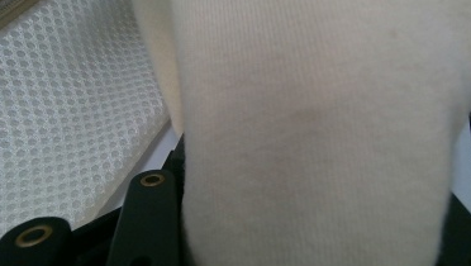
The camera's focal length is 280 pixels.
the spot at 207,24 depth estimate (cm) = 6.5
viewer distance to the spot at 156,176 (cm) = 8.8
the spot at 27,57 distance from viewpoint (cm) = 10.9
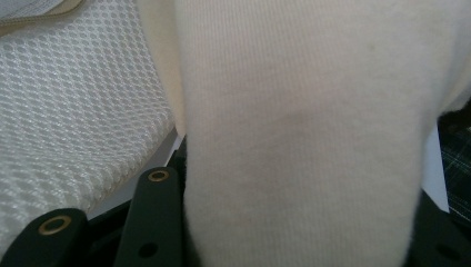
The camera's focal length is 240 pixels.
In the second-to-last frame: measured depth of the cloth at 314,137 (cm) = 5.8
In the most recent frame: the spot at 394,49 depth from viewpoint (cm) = 6.2
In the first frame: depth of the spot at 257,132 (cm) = 6.0
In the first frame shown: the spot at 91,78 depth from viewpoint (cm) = 11.7
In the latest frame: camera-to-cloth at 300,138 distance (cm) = 6.2
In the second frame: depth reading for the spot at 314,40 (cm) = 6.3
